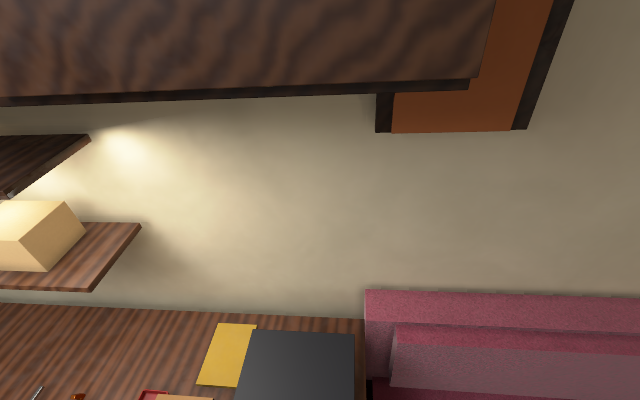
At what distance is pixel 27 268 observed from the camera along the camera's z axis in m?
0.95

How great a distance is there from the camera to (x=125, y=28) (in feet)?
1.07

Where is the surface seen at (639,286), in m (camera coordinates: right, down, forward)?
(1.164, 0.315, 1.131)

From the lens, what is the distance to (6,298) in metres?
1.62

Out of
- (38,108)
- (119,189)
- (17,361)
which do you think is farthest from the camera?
(17,361)

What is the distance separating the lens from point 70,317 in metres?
1.41

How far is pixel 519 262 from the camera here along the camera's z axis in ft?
3.64

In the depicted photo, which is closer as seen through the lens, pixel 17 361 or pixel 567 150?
pixel 567 150

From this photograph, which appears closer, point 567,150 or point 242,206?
point 567,150

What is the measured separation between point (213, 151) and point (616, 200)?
1.20m

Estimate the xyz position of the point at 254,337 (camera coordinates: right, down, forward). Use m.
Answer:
(-0.214, 0.449, 1.014)

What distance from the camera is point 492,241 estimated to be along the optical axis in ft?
3.48

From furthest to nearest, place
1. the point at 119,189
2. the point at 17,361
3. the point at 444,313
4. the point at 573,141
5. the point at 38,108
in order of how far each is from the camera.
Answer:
the point at 17,361
the point at 444,313
the point at 119,189
the point at 38,108
the point at 573,141

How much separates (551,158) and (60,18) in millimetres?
1050

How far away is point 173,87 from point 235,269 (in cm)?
103.0

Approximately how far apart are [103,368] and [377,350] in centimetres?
109.1

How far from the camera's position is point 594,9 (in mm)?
637

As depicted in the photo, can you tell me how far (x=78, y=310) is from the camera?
1434mm

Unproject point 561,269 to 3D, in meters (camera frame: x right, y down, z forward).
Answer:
(0.866, 0.249, 1.113)

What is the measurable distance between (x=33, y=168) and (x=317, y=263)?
888 millimetres

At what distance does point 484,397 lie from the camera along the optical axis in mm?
1356

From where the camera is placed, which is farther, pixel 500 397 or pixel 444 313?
pixel 500 397

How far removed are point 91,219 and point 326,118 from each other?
3.247ft
